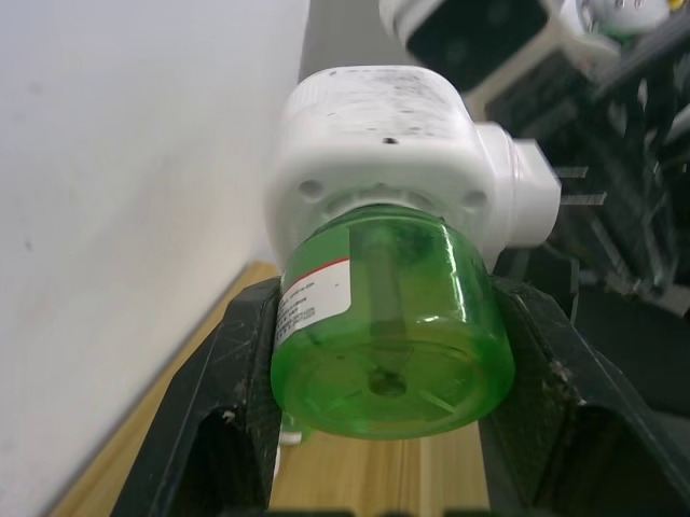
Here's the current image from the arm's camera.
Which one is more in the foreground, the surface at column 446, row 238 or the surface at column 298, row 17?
the surface at column 446, row 238
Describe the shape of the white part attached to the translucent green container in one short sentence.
It is a blocky shape with rounded corners and a knob-like piece sticking out to one side.
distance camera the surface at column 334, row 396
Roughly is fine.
approximately 3 in
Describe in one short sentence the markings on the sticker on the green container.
The sticker is white with small dark printed text and a red line along its top edge.
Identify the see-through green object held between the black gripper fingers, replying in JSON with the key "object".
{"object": "bottle of a plug-in liquid vaporizer"}
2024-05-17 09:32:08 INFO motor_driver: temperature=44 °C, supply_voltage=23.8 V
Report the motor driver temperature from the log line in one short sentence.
The motor driver temperature is 44 °C.
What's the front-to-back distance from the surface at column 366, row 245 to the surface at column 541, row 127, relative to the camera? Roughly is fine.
approximately 3 in
